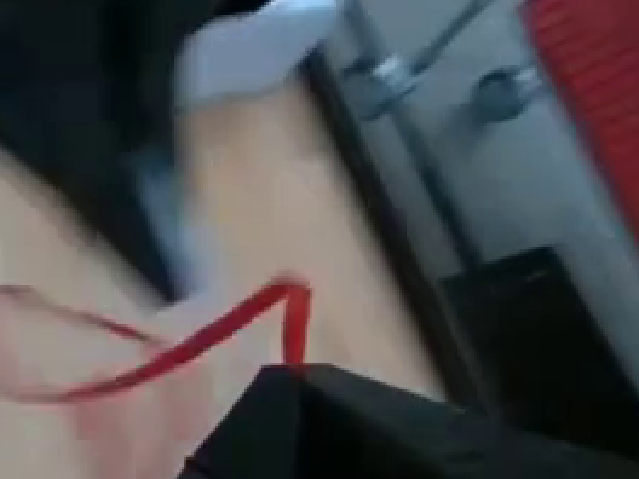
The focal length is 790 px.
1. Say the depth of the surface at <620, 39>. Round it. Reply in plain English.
Around 132 cm.
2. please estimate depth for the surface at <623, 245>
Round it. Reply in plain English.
That's 128 cm.
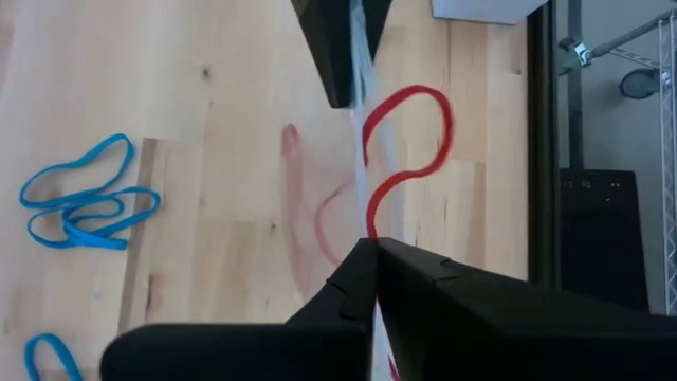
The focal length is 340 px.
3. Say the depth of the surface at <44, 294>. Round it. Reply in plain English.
Around 23 cm.
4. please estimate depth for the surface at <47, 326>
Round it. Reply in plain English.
That's 23 cm.
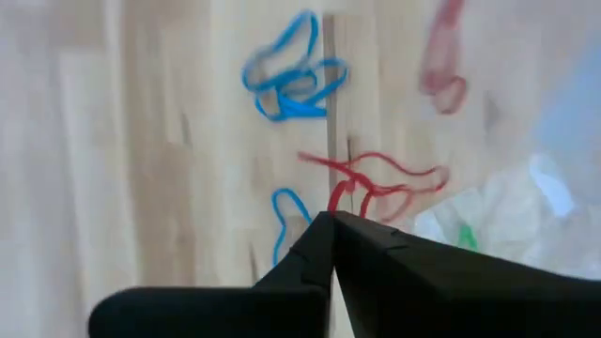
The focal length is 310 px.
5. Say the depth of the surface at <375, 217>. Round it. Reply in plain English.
Around 26 cm.
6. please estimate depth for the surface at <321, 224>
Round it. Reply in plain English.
That's 9 cm.
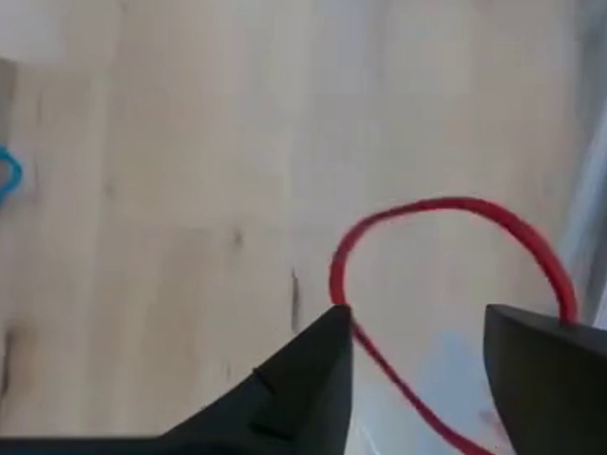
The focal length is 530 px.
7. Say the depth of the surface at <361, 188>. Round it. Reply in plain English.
Around 28 cm.
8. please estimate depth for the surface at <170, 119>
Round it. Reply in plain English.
That's 24 cm.
